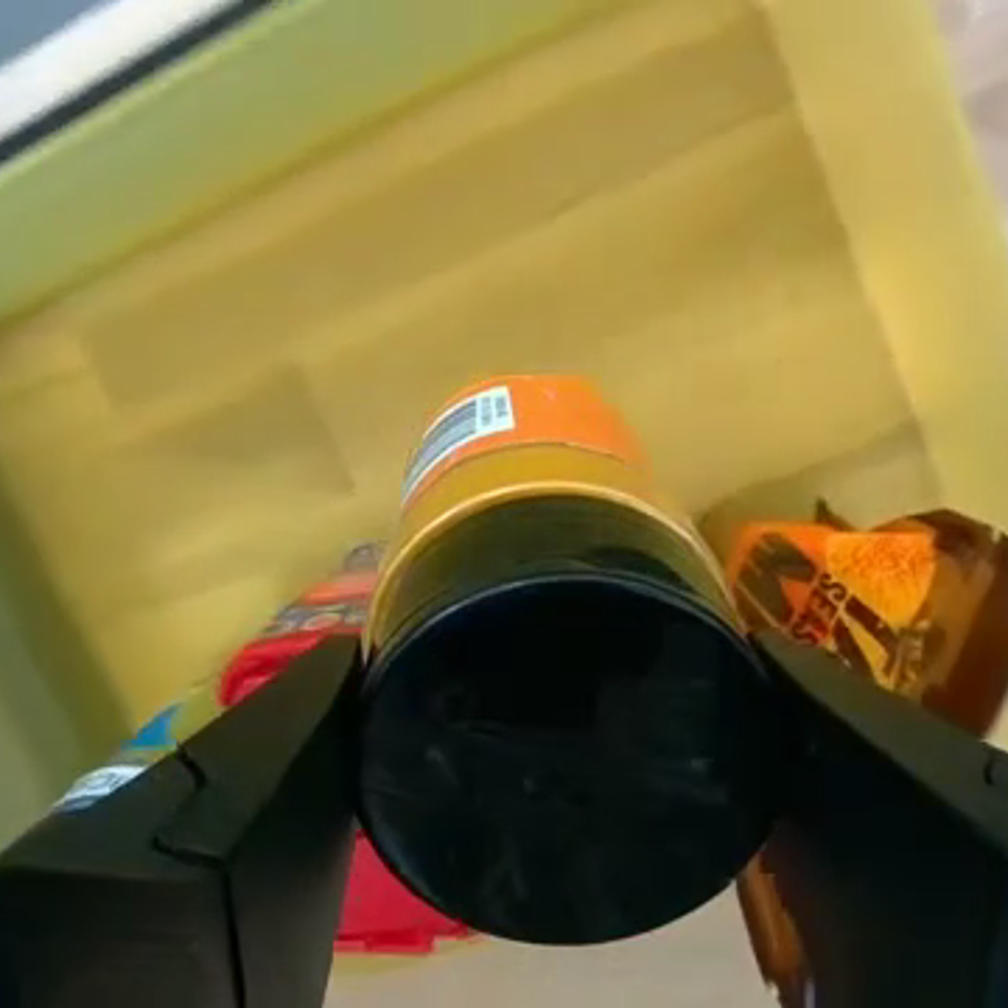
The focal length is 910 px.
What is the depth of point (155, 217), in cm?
22.3
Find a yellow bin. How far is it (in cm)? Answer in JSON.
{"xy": [65, 418], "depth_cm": 25.5}
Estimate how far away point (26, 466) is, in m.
0.260
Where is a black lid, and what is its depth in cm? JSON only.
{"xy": [569, 732], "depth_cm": 8.6}
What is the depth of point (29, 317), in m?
0.248
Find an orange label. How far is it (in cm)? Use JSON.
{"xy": [513, 410], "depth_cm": 13.1}
